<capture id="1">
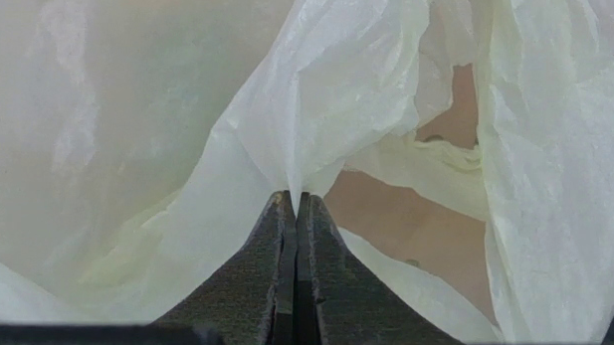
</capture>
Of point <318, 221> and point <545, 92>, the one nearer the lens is point <318, 221>.
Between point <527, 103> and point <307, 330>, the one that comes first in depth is point <307, 330>.
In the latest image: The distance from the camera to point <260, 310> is 86 millimeters.
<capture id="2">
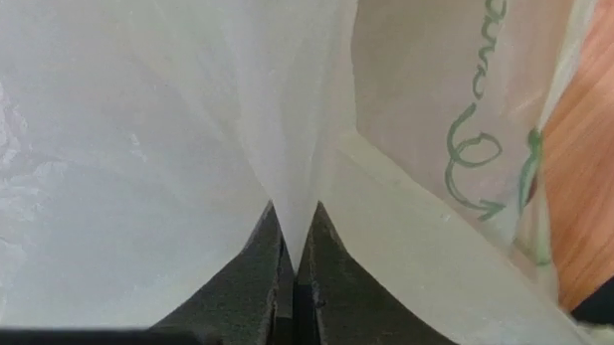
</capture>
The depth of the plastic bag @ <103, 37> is 248 millimeters.
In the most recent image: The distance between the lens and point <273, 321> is 83 millimeters.
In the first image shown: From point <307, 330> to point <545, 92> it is 111 millimeters.
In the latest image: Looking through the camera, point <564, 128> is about 255 millimeters away.
